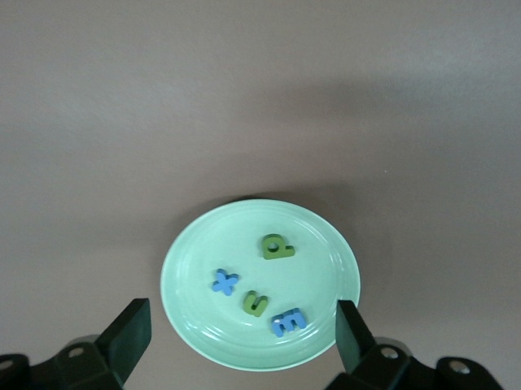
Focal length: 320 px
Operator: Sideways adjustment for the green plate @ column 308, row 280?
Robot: 5.8cm right.
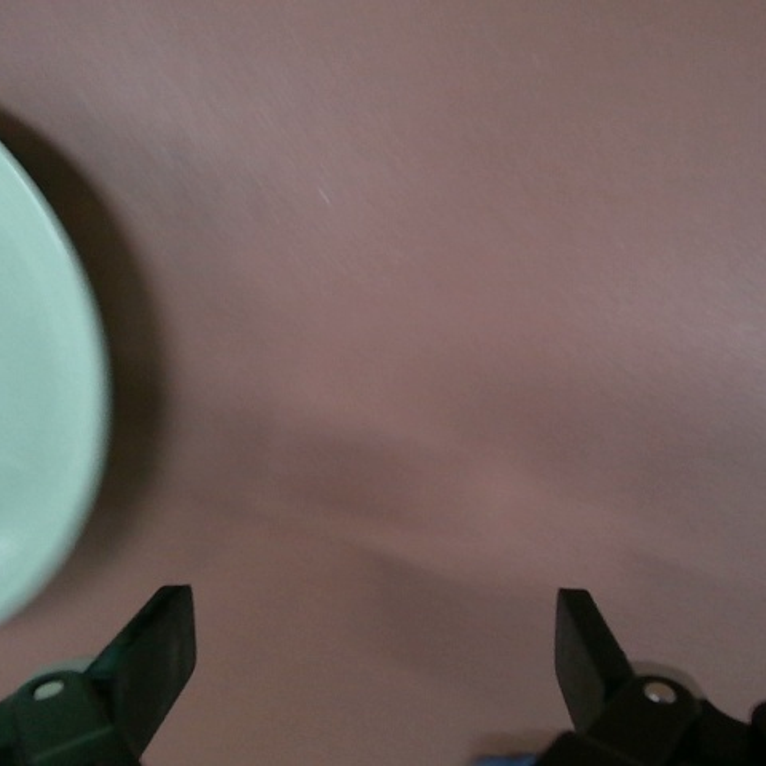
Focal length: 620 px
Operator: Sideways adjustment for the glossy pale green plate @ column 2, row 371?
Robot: 12.9cm left.
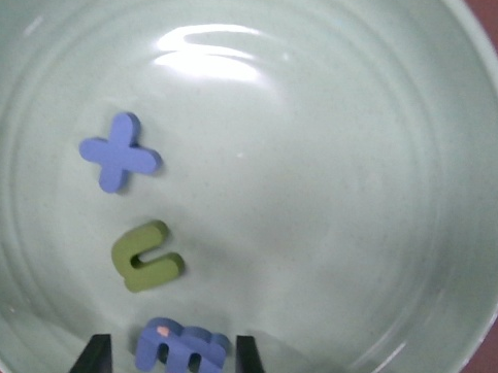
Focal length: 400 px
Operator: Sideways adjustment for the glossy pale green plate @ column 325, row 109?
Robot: 5.5cm right.
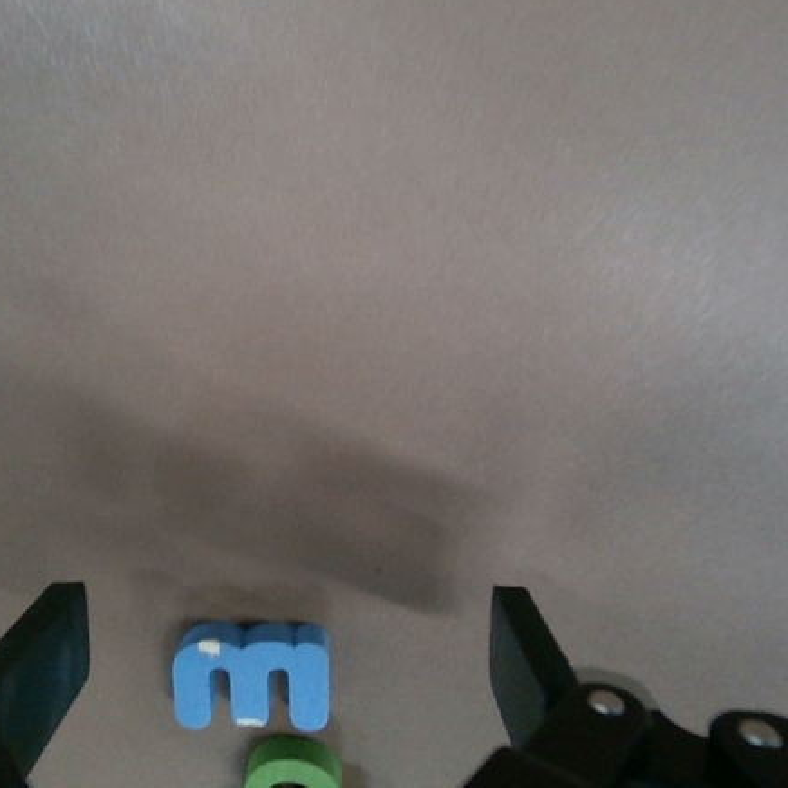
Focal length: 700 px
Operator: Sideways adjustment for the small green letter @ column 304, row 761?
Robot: 0.4cm right.
